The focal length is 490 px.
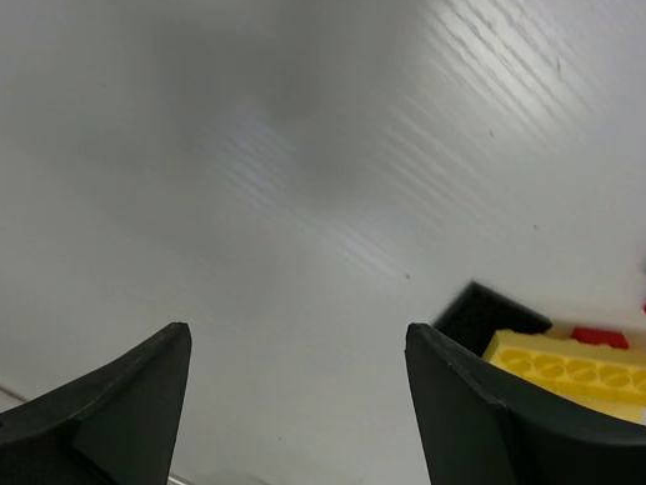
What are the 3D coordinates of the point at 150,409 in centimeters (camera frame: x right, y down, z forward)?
(-3.9, 3.7, 10.7)

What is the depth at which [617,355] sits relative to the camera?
235 mm

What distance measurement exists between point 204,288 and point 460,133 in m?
0.143

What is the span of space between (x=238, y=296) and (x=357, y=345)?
0.229ft

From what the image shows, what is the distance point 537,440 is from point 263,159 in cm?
16.6

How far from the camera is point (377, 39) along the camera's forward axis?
0.184 meters

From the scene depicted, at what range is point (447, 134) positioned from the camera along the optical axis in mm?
201

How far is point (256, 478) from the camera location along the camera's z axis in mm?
339

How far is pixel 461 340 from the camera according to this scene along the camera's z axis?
0.835ft

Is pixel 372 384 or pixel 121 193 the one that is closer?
pixel 121 193

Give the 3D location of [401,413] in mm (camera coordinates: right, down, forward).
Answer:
(47, 103, 293)

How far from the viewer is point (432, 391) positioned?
12.0cm

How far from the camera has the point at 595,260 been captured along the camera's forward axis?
228mm

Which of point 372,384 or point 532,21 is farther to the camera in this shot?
point 372,384

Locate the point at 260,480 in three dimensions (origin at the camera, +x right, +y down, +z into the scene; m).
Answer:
(-0.044, 0.169, 0.341)

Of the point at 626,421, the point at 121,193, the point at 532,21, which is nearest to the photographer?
the point at 626,421

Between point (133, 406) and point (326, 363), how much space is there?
185mm

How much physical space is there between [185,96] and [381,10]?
8.3cm

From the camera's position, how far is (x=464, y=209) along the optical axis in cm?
21.8

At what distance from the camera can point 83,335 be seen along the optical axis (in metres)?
0.274

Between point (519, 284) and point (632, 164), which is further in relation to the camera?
point (519, 284)

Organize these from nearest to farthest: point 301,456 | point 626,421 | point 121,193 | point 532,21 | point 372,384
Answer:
1. point 626,421
2. point 532,21
3. point 121,193
4. point 372,384
5. point 301,456

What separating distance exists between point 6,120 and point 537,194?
9.06 inches
